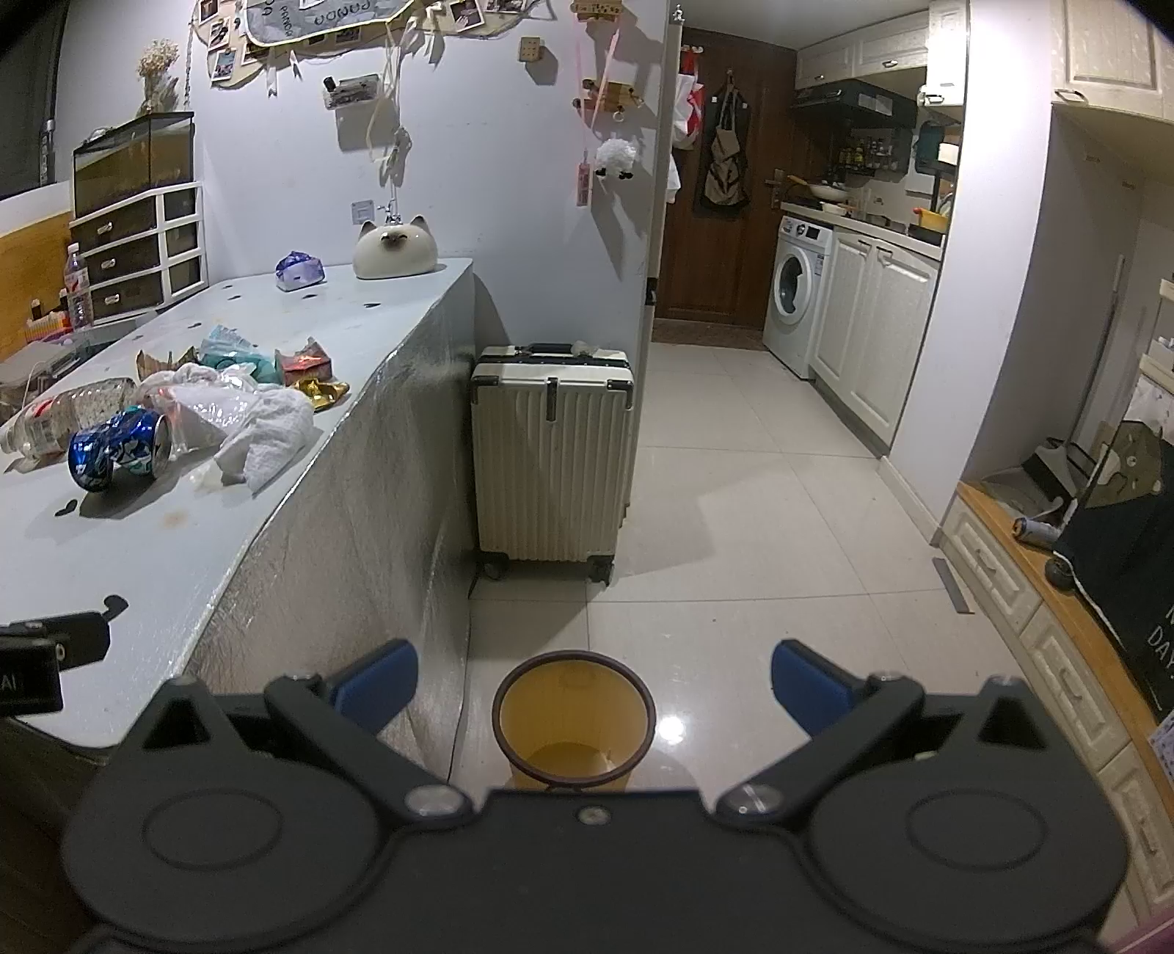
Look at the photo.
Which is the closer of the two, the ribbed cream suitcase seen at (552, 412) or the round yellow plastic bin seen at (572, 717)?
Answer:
The round yellow plastic bin
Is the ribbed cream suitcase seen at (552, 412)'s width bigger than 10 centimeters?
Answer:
Yes
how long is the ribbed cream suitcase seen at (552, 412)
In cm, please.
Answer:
About 52.4 centimeters
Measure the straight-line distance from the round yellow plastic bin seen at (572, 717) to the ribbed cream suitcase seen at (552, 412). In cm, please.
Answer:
About 61.7 centimeters
